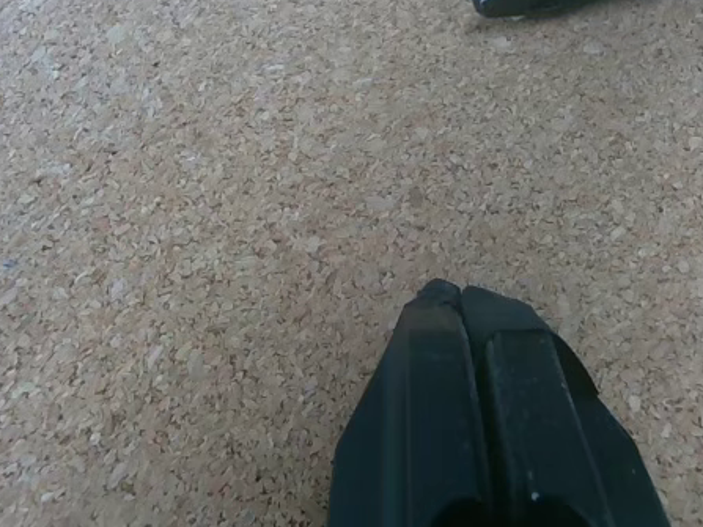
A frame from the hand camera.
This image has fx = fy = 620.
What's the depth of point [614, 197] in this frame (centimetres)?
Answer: Approximately 11.5 cm
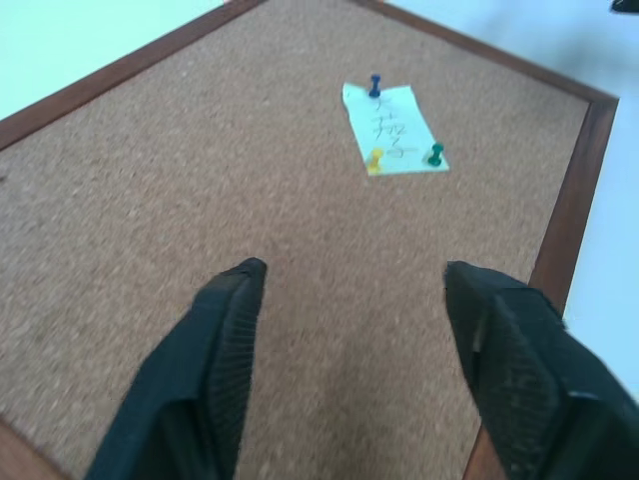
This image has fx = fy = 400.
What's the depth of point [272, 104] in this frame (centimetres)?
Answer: Approximately 25.2 cm
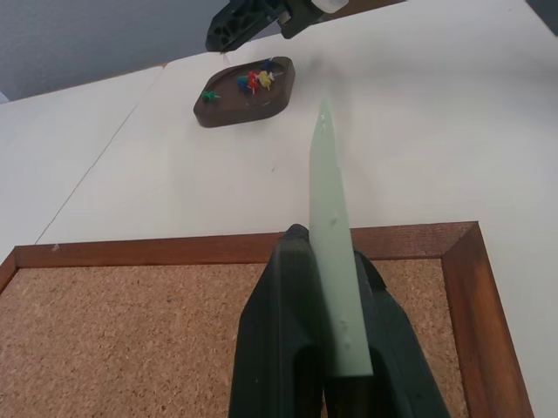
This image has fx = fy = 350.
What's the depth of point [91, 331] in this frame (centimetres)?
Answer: Approximately 18.6 cm
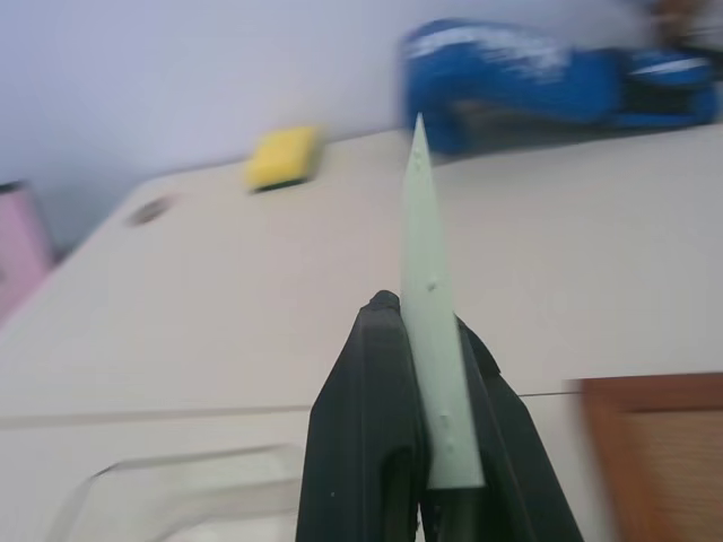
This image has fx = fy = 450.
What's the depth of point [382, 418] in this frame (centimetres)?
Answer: Approximately 6.0 cm
